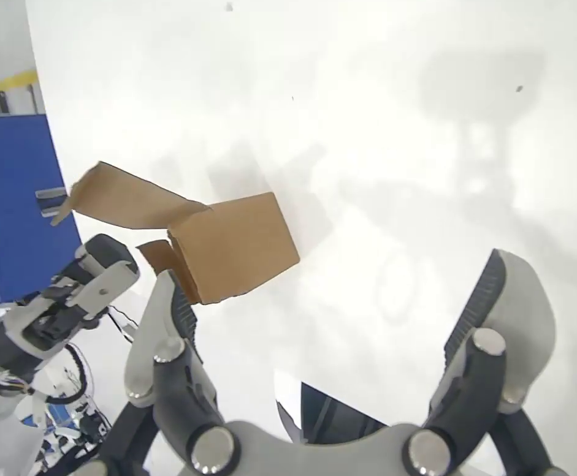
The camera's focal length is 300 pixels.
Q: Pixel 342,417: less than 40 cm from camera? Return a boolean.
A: False
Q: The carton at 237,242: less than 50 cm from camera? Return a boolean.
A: True
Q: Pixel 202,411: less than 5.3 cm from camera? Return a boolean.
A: False
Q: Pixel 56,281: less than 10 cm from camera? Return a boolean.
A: False
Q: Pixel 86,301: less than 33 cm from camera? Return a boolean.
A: True
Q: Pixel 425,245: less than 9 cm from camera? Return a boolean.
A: False
